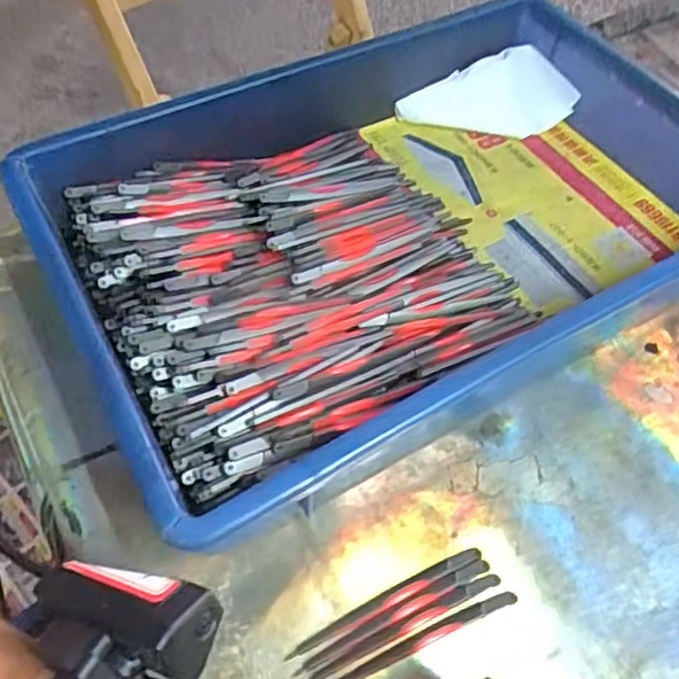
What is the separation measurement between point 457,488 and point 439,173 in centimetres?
24.7

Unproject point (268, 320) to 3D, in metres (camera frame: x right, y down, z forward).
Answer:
(-0.040, -0.011, 0.381)

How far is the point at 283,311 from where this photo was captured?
38.8cm

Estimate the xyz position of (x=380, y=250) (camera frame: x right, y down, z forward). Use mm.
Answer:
(26, -57, 426)

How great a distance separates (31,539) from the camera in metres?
0.647

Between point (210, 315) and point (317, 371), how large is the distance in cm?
7.0

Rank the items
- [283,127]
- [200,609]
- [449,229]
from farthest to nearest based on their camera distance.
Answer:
[283,127], [449,229], [200,609]

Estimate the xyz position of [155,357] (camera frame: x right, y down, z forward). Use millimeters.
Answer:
(-98, 9, 363)

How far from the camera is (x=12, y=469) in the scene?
693mm

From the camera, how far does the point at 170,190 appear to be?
0.451m

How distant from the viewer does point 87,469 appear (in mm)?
385

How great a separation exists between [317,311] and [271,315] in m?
0.029

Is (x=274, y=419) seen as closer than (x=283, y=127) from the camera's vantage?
Yes

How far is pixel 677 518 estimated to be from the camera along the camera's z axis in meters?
0.360

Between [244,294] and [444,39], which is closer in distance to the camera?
[244,294]

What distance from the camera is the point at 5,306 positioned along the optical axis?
453 millimetres

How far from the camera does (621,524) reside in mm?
359

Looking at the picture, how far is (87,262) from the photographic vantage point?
1.378ft

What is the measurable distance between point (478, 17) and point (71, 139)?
0.324 m

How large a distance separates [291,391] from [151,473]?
0.083 meters

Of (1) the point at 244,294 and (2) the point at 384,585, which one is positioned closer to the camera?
(2) the point at 384,585

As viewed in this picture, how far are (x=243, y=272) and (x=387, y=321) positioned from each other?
0.091m

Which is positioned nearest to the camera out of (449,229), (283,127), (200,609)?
(200,609)
